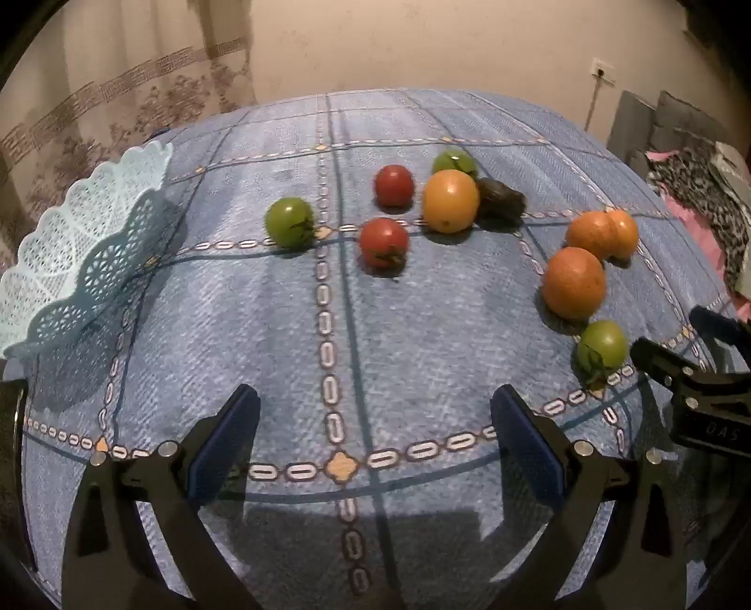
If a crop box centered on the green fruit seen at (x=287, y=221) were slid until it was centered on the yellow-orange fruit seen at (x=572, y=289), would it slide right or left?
Right.
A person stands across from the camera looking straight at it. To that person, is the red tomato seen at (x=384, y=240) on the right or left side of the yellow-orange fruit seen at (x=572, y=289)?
Right.
